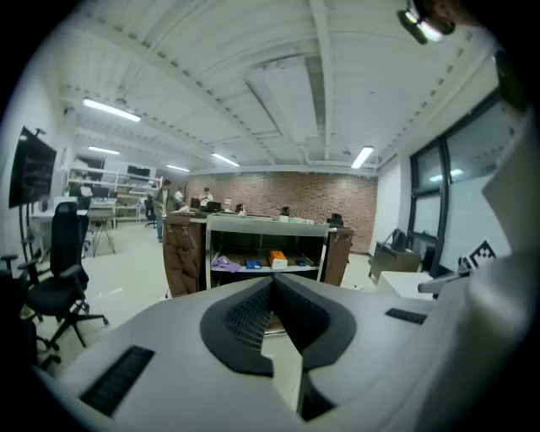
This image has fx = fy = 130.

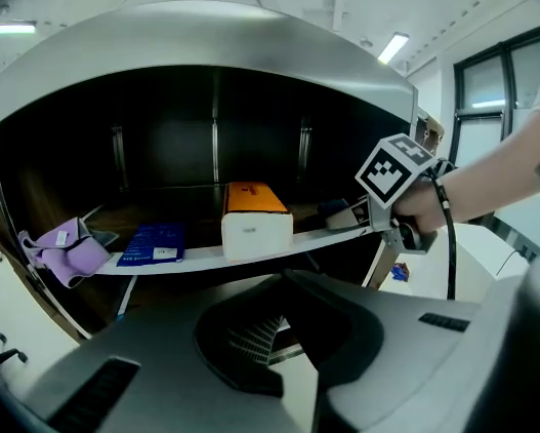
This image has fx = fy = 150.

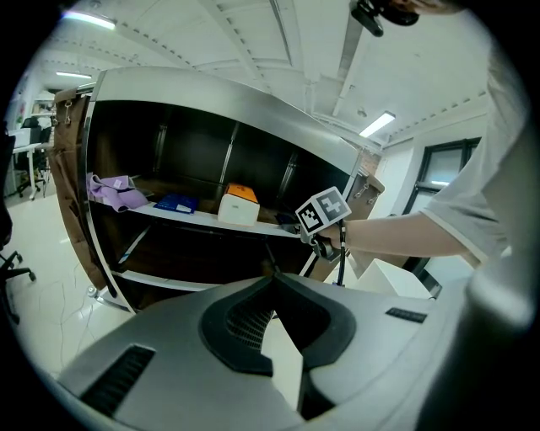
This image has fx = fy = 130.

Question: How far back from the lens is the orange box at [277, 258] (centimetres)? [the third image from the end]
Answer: The distance from the camera to the orange box at [277, 258] is 76 cm.

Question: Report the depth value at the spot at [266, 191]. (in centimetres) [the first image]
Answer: In camera coordinates, the spot at [266, 191] has a depth of 445 cm.

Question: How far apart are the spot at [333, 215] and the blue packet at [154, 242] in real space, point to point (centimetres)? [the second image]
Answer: In the real scene, the spot at [333, 215] and the blue packet at [154, 242] are separated by 30 cm, point to point.

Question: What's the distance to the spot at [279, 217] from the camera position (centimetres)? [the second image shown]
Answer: Measured from the camera, the spot at [279, 217] is 20 cm away.

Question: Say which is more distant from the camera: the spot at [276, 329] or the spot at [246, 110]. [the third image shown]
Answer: Between the spot at [276, 329] and the spot at [246, 110], the one lying at greater depth is the spot at [276, 329].

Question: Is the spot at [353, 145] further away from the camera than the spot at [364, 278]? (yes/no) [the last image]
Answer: yes

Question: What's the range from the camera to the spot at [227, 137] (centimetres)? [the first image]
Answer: The spot at [227, 137] lies at roughly 296 cm from the camera.

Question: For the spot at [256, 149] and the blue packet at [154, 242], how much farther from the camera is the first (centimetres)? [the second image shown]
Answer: From the camera, the spot at [256, 149] is more distant than the blue packet at [154, 242] by 34 cm.

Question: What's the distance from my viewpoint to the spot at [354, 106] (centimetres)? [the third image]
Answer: The spot at [354, 106] has a depth from the camera of 190 cm.

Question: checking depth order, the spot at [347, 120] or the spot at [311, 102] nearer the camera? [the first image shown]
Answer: Checking the spot at [347, 120] against the spot at [311, 102], the one with less depth is the spot at [311, 102].

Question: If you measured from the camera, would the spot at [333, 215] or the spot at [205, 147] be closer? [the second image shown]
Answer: Between the spot at [205, 147] and the spot at [333, 215], the nearer to the camera turns out to be the spot at [333, 215].

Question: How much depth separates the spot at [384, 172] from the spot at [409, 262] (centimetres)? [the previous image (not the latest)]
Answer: The front-to-back separation from the spot at [384, 172] back to the spot at [409, 262] is 104 cm.

